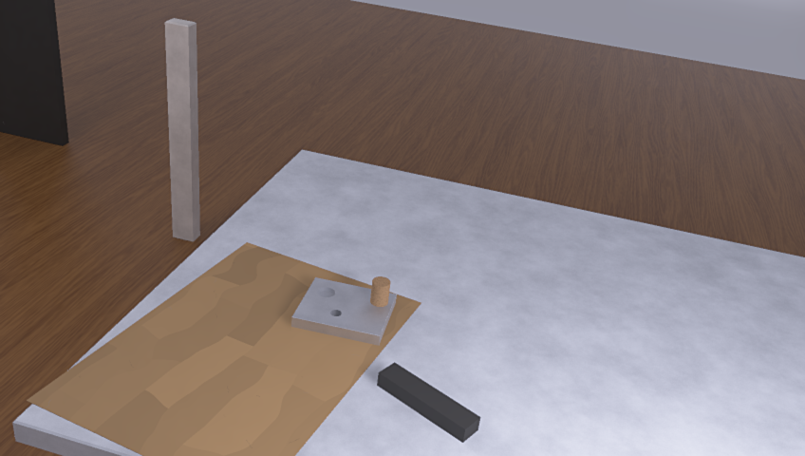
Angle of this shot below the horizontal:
29°
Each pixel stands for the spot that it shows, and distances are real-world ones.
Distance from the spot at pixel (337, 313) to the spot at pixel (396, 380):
6 inches
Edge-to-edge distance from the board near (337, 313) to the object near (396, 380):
2 inches
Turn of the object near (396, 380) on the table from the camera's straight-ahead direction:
53°
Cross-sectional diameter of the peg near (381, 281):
1 inch
